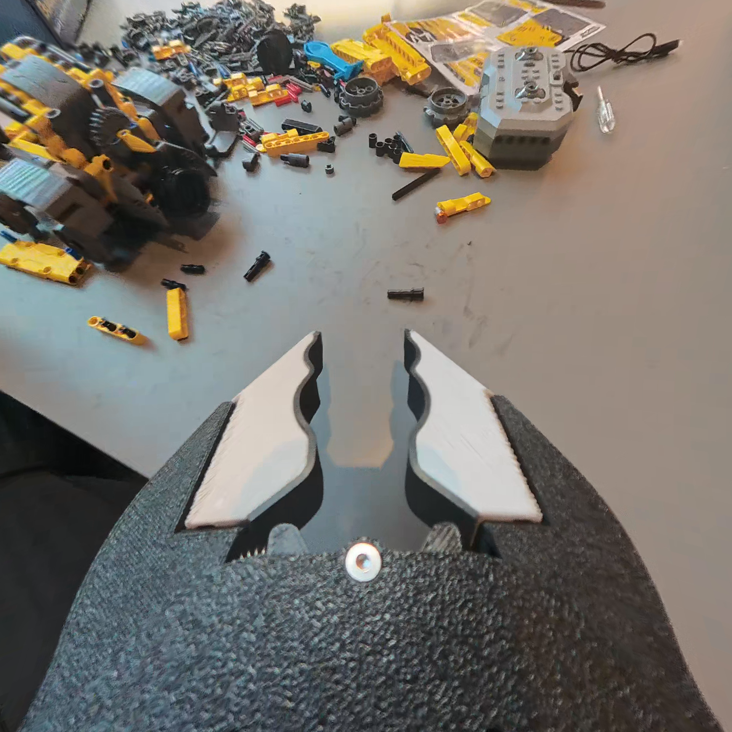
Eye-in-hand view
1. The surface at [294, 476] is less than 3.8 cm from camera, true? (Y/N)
N
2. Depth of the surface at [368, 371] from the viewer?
I'd say 18.6 cm.
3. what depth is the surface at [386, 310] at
I'd estimate 20.1 cm.
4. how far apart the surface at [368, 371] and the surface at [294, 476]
Roughly 11.9 cm.
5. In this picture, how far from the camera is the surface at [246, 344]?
Around 19.9 cm.
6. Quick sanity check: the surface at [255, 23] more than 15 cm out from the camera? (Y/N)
Y
